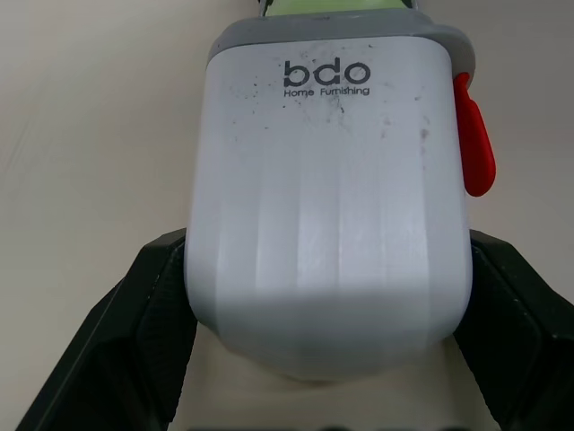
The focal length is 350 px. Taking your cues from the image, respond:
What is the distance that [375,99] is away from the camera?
7.3 centimetres

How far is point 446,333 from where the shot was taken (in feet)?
0.218

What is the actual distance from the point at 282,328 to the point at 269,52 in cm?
5.9

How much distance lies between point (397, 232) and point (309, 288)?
19mm

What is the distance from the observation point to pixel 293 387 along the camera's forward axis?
3.13 inches

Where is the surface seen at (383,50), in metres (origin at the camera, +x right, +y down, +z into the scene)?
(0.021, -0.035, 0.075)

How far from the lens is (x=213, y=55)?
0.275 feet

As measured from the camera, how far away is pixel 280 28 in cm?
8.1

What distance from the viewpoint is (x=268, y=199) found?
0.069 m

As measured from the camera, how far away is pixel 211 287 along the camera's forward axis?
6.6 cm

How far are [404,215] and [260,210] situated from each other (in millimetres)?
27

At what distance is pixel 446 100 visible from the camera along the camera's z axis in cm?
7.4

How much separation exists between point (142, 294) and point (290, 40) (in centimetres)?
6.2

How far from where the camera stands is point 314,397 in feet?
0.257

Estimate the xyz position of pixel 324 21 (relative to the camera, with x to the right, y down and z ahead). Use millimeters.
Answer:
(8, -44, 79)

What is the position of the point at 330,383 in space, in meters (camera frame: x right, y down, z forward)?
(0.010, 0.038, 0.078)

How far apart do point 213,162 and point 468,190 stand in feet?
0.206

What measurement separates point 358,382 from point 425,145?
0.175 ft
